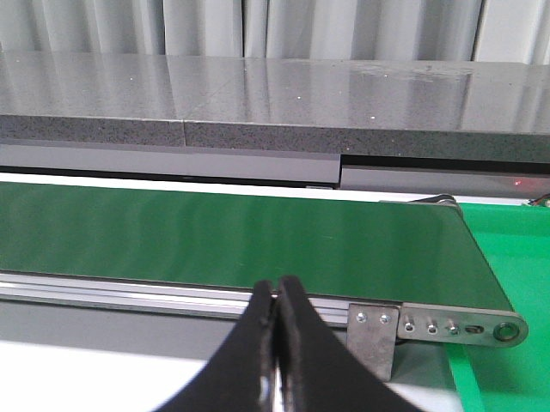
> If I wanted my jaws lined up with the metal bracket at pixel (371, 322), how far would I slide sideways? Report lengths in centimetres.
That's 7 cm right.
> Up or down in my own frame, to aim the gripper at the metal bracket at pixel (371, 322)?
Move the gripper down.
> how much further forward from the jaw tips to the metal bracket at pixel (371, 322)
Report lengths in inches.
Approx. 6 in.
